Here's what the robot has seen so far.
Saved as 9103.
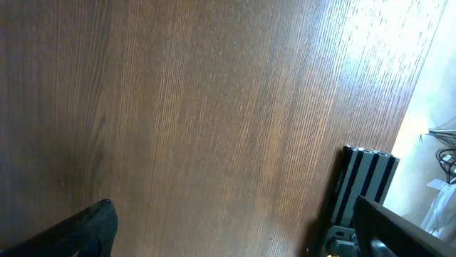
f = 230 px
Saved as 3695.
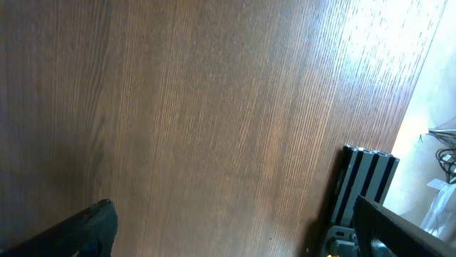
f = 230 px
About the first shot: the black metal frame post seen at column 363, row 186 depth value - 30 centimetres.
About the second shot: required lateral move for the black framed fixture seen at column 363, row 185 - Right.
